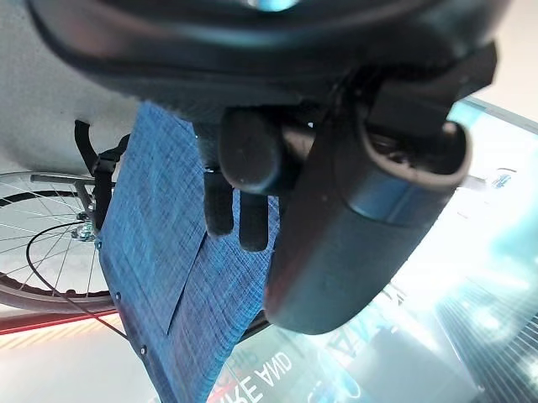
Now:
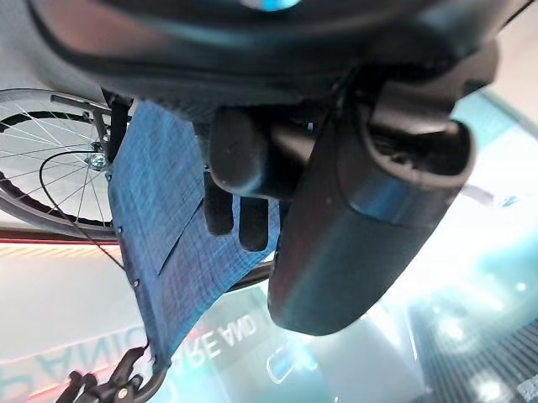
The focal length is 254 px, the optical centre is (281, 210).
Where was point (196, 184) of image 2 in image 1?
[193, 227]
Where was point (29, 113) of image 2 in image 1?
[7, 198]
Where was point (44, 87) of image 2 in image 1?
[22, 170]
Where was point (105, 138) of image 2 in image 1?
[90, 207]
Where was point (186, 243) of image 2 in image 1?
[192, 290]
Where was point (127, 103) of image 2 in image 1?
[110, 169]
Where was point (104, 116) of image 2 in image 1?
[87, 186]
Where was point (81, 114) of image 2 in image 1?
[63, 189]
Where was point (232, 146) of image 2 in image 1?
[245, 147]
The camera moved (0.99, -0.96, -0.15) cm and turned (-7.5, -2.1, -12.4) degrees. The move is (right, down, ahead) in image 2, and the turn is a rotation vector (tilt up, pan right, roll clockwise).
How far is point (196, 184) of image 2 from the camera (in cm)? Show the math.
In image 1: (193, 227)
Lens distortion: small
Without the rotation = (193, 227) rotated by (7.5, 2.1, 12.4) degrees = (205, 176)
Shift in x = 205 - 196 = 9 px, too small to triangulate
Estimated depth ≈ 34.7 cm
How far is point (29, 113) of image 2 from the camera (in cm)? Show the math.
In image 1: (7, 198)
Lens distortion: small
Without the rotation = (7, 198) rotated by (7.5, 2.1, 12.4) degrees = (31, 108)
Shift in y = 108 - 113 = -5 px, too small to triangulate
Estimated depth ≈ 64.0 cm
